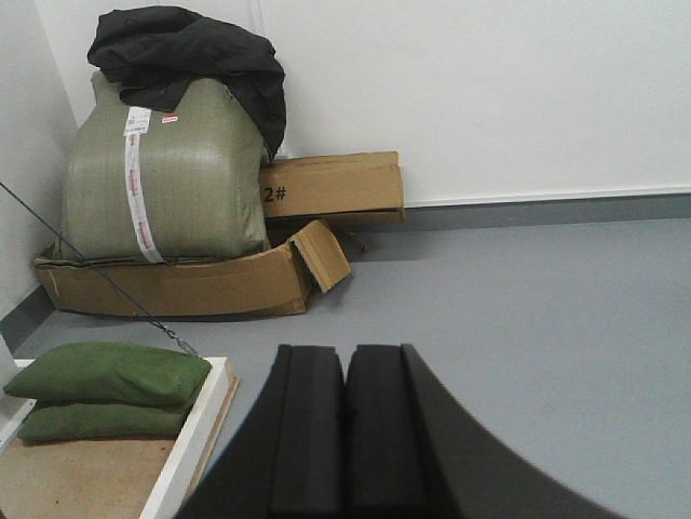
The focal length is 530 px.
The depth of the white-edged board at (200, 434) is 1.23m.
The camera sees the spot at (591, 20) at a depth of 1.72m.
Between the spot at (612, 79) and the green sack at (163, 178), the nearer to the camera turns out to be the green sack at (163, 178).
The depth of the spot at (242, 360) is 1.56m.
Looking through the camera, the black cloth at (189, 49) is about 1.63m away.
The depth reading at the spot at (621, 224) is 2.01m.
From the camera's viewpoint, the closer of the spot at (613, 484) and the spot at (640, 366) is the spot at (613, 484).
